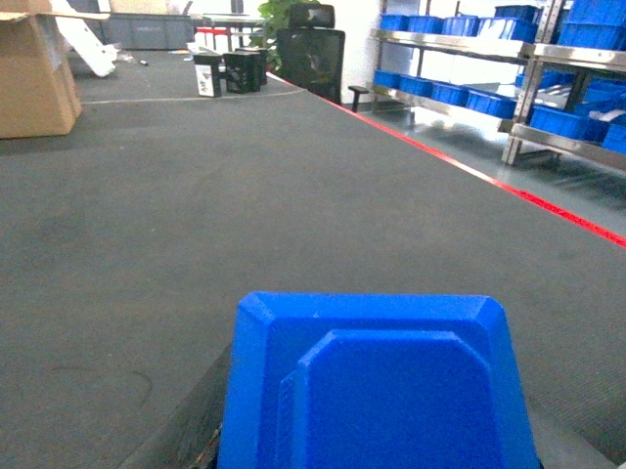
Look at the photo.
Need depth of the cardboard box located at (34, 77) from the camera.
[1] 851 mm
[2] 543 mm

1

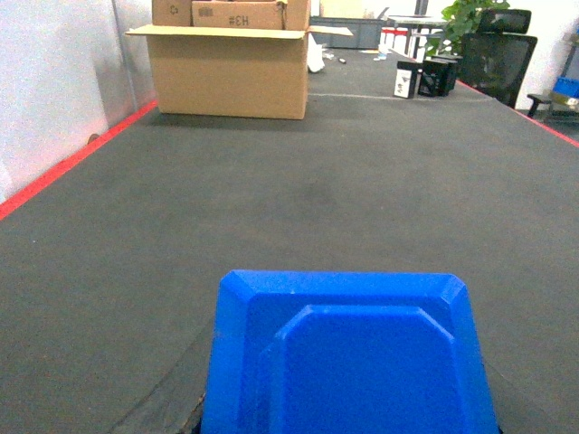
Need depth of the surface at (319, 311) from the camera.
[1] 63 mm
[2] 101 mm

1

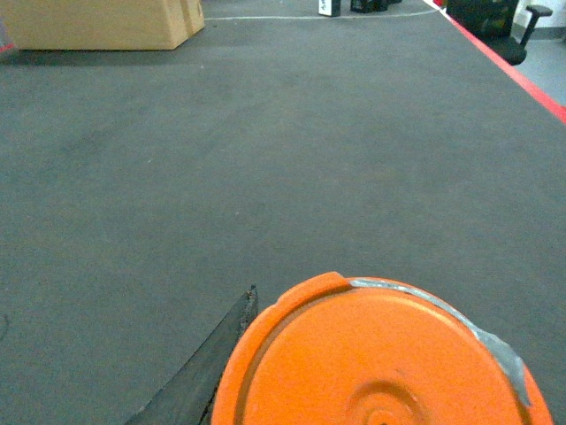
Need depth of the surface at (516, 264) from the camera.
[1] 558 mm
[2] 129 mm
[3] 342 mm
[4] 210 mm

3

